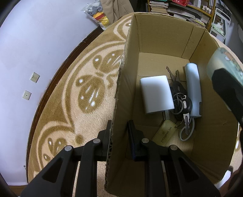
Q1. The spot at (128, 37) is it farther from camera than the spot at (84, 65)?
A. No
B. Yes
A1. A

Q2. What's the depth of the cardboard box at (153, 35) in this frame?
A. 14.3 cm
B. 27.4 cm
A2. A

Q3. Tell me how far it is between the spot at (189, 37) and the spot at (84, 65).
A. 12.0 cm
B. 18.3 cm
C. 27.9 cm
D. 42.5 cm
A3. C

Q4. what depth is the tan NFC smart card tag at (164, 132) at
A. 14.4 cm
B. 5.4 cm
C. 8.8 cm
A4. A

Q5. If I drew a straight line from the pale blue cylindrical case at (193, 89) to the white charger block at (156, 94), how long would it be?
A. 3.6 cm
B. 16.7 cm
C. 7.8 cm
A5. C

